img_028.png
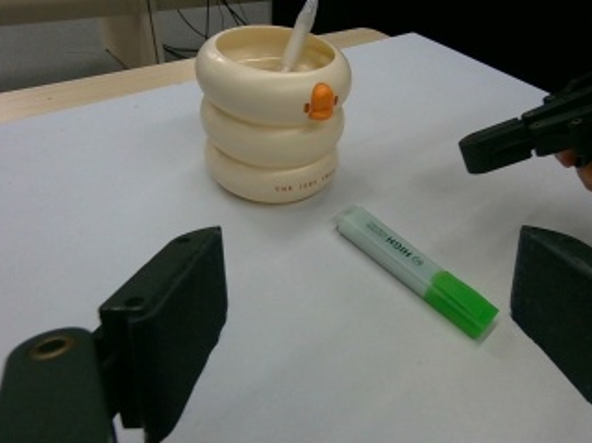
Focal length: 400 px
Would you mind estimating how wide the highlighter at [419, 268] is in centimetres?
2.4 centimeters

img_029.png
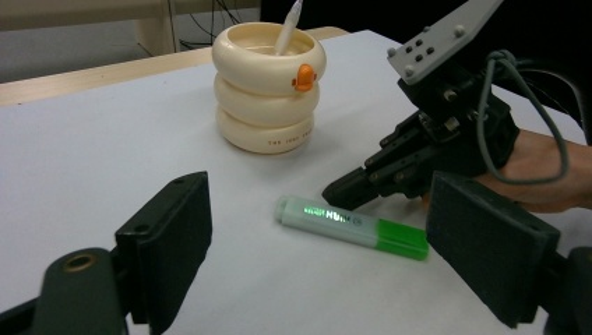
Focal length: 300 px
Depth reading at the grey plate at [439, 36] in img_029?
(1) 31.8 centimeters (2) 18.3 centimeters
(2) 18.3 centimeters

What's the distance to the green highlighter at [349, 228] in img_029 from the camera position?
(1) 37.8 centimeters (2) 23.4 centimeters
(2) 23.4 centimeters

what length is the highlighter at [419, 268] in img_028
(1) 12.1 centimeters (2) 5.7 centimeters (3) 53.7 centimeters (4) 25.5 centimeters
(1) 12.1 centimeters

